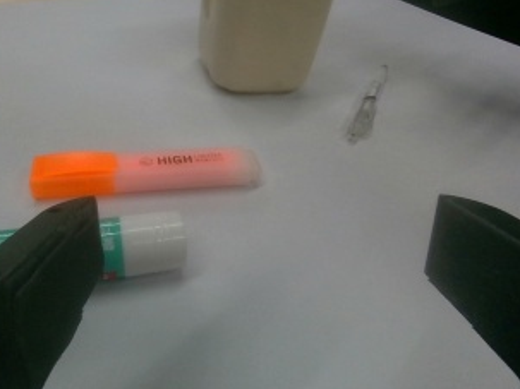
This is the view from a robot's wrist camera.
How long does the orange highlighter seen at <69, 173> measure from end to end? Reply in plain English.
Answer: My estimate is 11.9 centimetres.
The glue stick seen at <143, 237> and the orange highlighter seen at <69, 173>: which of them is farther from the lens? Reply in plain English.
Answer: I think the orange highlighter.
